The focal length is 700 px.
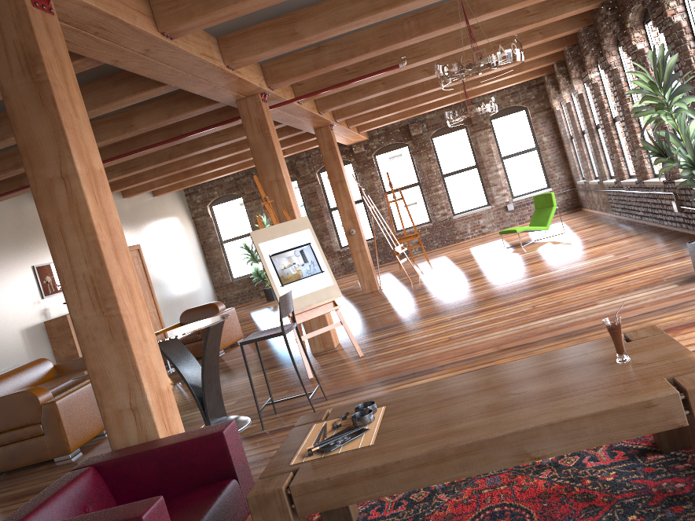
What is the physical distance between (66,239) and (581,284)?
550 centimetres

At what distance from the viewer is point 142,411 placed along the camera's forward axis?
380 cm

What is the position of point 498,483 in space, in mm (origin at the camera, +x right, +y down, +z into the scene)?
(712, 1052, 3320)

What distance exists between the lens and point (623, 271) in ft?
24.6

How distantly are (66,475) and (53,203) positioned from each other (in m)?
1.39

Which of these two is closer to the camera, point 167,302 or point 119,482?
point 119,482

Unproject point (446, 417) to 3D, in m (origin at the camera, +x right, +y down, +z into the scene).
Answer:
(0.40, 0.63, 2.80)

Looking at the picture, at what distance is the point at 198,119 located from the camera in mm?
9627

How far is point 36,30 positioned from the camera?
145 inches

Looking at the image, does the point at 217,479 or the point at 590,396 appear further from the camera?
the point at 217,479

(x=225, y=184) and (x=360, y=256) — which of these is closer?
(x=360, y=256)

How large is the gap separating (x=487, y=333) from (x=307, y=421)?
11.6ft

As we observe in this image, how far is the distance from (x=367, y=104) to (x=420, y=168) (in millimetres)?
5009

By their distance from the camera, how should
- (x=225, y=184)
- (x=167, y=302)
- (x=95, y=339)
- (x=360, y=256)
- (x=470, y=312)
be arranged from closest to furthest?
(x=95, y=339) → (x=470, y=312) → (x=360, y=256) → (x=167, y=302) → (x=225, y=184)

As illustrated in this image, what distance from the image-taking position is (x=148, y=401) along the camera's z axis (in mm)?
3791

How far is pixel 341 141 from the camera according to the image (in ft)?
51.3

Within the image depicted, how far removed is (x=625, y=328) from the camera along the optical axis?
5.30 meters

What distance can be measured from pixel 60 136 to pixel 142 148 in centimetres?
560

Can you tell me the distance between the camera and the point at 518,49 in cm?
599

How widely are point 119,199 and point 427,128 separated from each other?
726cm

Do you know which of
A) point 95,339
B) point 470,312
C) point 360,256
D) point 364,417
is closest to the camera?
point 364,417

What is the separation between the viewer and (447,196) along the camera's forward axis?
55.8 feet

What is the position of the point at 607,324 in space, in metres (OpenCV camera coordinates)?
(1.05, 0.26, 2.79)
